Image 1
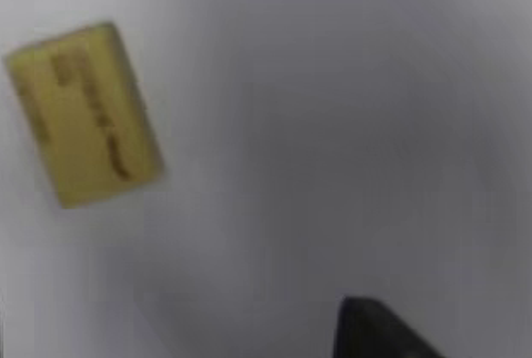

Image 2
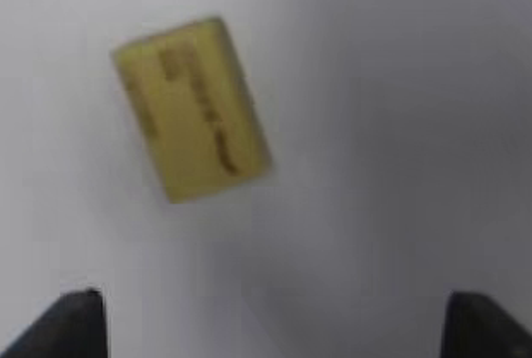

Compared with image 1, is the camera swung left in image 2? Yes.
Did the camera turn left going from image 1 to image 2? Yes.
